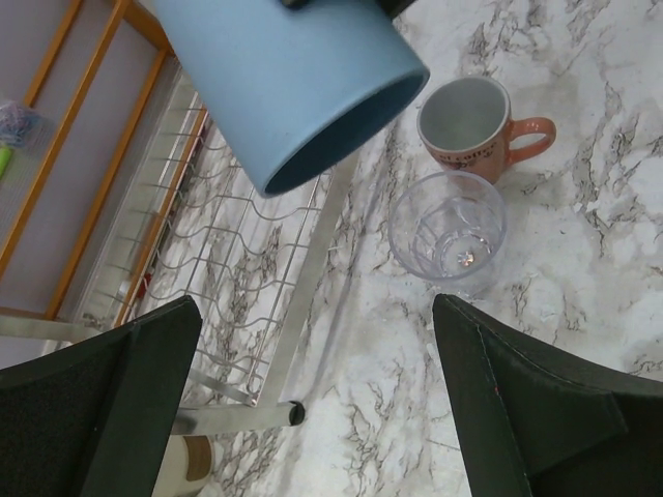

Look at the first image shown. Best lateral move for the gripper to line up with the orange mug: right.
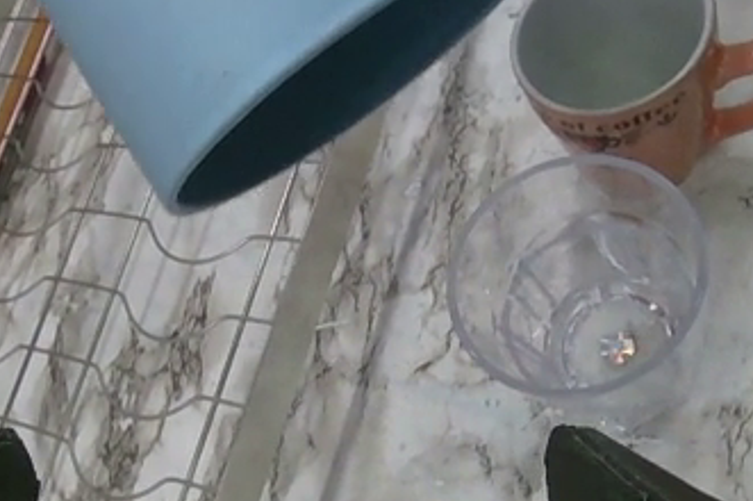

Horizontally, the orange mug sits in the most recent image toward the right.
